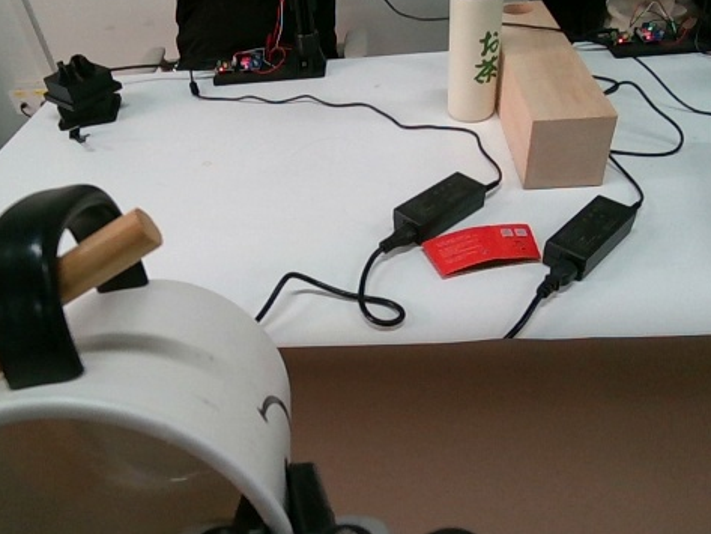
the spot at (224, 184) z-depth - 78.0 cm
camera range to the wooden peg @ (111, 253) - 12.1 cm
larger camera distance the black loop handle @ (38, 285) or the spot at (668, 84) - the spot at (668, 84)
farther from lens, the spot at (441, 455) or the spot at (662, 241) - the spot at (662, 241)
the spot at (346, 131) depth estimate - 86.5 cm
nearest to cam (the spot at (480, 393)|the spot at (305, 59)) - the spot at (480, 393)
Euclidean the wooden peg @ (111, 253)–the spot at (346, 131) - 77.0 cm
